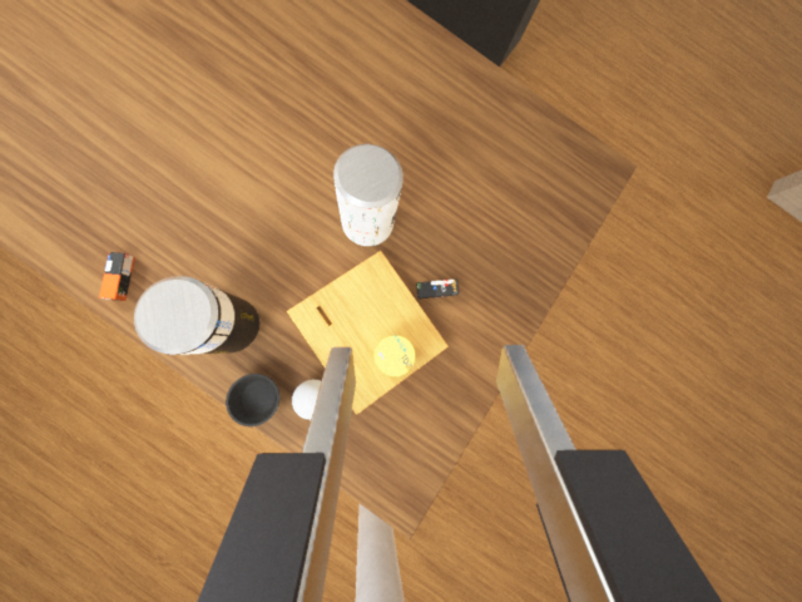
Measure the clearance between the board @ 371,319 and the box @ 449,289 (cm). 0.7
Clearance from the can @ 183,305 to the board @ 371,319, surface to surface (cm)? 3.5
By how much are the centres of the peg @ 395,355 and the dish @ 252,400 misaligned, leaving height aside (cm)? 16.1
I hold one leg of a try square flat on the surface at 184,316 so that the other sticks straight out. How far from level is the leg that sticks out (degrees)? 90
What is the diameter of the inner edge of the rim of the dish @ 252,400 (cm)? 5.1
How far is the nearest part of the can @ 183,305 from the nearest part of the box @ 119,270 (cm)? 9.0
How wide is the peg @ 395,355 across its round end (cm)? 4.4
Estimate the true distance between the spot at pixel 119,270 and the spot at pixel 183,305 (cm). 17.2
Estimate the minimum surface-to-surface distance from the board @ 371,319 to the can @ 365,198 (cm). 1.3
